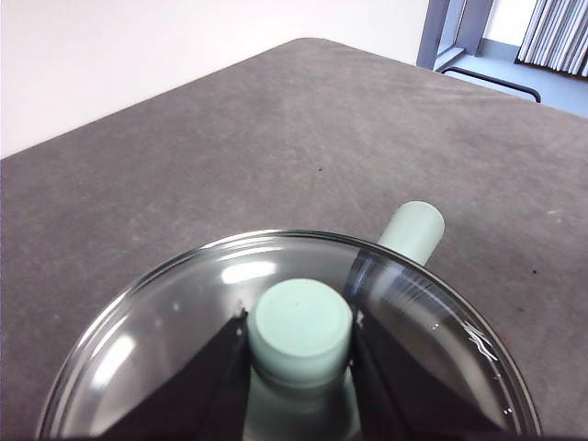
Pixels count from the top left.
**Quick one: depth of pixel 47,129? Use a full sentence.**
Along the camera's viewing axis, pixel 47,129 is 50.9 centimetres out.

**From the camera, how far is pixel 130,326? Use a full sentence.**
Pixel 130,326 sits 15.8 centimetres from the camera.

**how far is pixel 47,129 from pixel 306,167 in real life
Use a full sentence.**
Measured point to point, pixel 306,167 and pixel 47,129 are 31.8 centimetres apart.

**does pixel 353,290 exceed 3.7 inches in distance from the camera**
Yes.

